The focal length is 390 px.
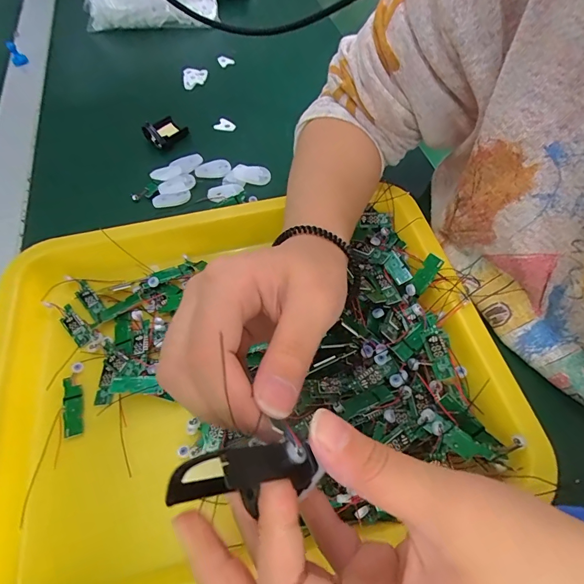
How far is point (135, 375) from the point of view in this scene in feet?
0.88

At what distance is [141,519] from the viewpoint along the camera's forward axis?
0.764ft

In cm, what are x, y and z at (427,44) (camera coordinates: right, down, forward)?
(8.1, -14.8, 23.2)

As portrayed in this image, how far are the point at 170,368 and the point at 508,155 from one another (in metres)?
0.22

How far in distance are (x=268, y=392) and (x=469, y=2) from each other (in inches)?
8.90

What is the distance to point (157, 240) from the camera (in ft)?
1.05

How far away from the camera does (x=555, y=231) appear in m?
0.23

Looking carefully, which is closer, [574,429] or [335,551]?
[335,551]

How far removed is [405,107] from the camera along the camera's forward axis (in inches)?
10.72

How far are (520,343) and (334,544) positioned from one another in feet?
0.65

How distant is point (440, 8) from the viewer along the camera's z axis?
0.22 meters

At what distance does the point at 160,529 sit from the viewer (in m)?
0.23

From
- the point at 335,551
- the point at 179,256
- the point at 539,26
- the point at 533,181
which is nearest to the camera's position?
the point at 335,551

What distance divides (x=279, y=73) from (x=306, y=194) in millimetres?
411

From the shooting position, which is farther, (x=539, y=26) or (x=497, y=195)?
(x=497, y=195)

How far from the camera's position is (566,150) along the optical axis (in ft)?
0.68

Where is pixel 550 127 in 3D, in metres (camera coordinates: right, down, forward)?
(0.137, -0.087, 0.207)

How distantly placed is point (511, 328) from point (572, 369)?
4.3cm

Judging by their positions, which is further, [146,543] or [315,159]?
[315,159]

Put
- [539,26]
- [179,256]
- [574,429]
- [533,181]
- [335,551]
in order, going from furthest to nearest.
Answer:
[179,256]
[574,429]
[533,181]
[539,26]
[335,551]

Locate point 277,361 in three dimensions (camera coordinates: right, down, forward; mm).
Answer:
(-5, 26, 143)

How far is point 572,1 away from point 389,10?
11.0 centimetres

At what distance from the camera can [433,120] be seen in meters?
0.27
